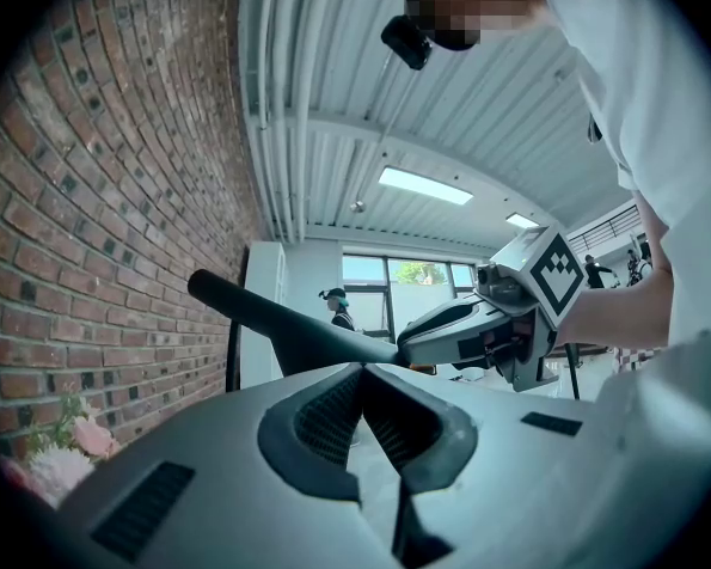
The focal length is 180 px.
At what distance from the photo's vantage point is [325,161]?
1.78 meters

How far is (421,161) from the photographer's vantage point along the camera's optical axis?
177.1cm

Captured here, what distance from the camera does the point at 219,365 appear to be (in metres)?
0.97

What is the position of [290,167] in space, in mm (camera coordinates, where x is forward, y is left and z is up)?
(1726, 720, 1283)

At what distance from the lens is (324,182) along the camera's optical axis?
2078mm

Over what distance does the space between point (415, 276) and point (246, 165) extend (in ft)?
11.01

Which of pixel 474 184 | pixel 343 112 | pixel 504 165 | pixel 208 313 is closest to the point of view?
pixel 208 313

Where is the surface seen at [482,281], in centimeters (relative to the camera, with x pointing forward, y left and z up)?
(18.0, -14.3, 0.2)

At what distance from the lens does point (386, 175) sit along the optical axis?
155.1 centimetres

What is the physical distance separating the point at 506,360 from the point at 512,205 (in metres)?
3.64

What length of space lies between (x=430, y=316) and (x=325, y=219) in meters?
2.96

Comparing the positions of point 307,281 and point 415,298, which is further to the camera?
point 415,298

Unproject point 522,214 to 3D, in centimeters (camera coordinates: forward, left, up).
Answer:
(255.7, -318.7, 130.5)

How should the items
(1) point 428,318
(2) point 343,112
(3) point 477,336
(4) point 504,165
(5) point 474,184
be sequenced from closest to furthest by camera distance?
1. (3) point 477,336
2. (1) point 428,318
3. (2) point 343,112
4. (4) point 504,165
5. (5) point 474,184

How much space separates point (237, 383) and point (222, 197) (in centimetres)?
137.8

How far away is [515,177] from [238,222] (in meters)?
3.38

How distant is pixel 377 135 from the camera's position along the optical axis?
1.28m

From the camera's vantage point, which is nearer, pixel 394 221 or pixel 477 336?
pixel 477 336

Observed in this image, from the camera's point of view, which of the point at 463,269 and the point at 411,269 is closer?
the point at 411,269

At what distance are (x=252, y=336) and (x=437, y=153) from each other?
2.32 m

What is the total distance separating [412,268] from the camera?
3676 mm

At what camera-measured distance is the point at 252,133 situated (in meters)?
1.05

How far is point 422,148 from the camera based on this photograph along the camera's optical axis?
139.0 centimetres
